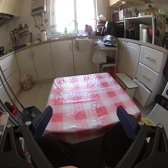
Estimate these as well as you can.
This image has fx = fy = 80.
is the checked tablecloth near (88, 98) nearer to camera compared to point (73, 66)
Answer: Yes.
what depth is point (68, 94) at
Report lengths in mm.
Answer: 501 mm.
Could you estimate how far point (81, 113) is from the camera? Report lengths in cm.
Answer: 37.4 cm.
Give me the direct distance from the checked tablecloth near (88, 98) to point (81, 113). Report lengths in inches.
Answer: 4.5 in.
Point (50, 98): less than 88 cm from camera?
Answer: Yes.
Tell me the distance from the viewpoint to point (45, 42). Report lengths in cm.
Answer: 107.0 cm.
